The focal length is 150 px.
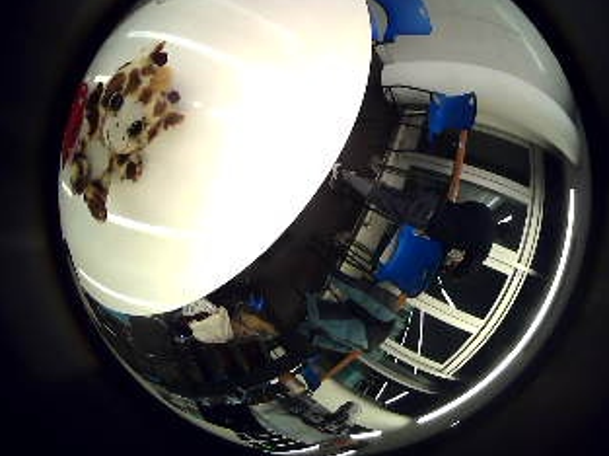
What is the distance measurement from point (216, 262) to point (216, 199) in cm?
10.6

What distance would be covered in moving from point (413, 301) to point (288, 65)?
2.44 metres

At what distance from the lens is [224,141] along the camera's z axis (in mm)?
150

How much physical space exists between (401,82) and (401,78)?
1.92 inches

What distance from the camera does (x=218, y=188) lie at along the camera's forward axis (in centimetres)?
17.7

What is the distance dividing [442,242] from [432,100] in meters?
1.23

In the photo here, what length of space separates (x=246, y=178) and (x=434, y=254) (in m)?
1.13

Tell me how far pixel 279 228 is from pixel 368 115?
69.22 inches

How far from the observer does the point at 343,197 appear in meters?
1.58

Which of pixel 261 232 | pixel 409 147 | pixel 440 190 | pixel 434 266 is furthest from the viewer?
pixel 409 147

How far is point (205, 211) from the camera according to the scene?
0.18 m

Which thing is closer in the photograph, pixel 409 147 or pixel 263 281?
pixel 263 281

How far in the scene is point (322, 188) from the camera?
51.56 inches

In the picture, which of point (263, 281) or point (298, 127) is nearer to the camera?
point (298, 127)

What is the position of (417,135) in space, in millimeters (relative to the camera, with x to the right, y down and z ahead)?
(1846, -1417, 1610)

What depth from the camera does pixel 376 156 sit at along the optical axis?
1.68 m

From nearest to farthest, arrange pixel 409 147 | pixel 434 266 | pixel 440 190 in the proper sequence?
pixel 434 266 → pixel 440 190 → pixel 409 147

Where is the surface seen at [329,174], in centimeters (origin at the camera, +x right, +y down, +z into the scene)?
(23.3, -49.3, 128.1)

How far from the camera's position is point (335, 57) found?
5.58 inches

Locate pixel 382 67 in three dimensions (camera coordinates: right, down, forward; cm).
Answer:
(87.5, -181.1, 84.9)

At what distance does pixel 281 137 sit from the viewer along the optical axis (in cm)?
18.8

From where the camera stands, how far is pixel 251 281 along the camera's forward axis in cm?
128.7
